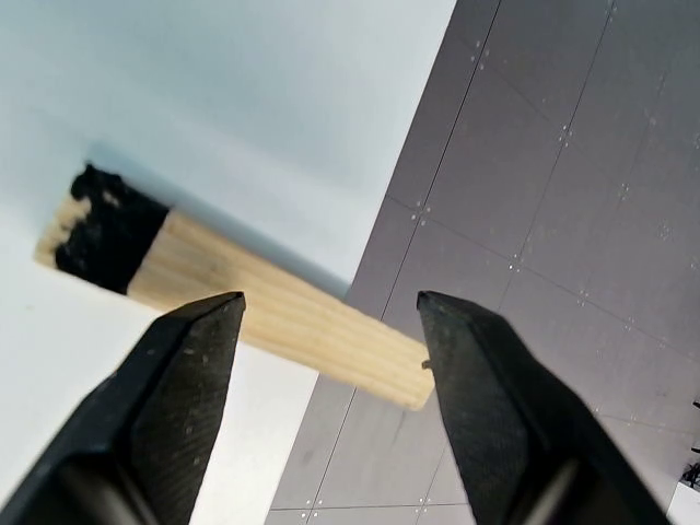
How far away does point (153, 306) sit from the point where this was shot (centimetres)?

9.2

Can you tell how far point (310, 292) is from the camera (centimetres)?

11.5

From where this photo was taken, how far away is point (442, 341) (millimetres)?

87

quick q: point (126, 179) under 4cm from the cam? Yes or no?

no

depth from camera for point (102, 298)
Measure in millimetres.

87

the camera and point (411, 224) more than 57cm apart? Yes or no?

yes

